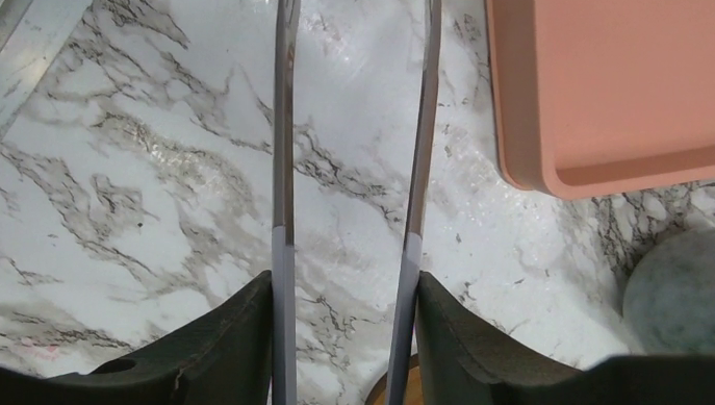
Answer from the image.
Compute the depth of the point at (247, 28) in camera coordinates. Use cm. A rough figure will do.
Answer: 22cm.
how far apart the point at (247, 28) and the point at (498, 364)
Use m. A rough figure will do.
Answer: 0.20m.
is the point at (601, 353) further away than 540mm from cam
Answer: No.
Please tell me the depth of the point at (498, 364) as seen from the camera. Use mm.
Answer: 72mm.
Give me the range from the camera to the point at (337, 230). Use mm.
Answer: 255mm.
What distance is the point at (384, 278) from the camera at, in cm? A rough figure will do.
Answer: 27cm.
